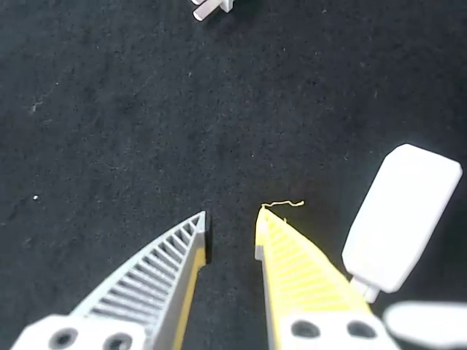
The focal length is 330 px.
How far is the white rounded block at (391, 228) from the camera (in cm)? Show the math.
Real span ~ 5.0 cm
Endpoints: (365, 281), (430, 151)
Span in the image = sqrt((430 - 365)**2 + (281 - 151)**2) = 145 px
Depth = focal length * real span / span in the image = 330 * 5.0 / 145 = 11.4 cm
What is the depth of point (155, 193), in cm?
15.9
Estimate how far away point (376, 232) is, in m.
0.115
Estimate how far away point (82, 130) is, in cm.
17.4
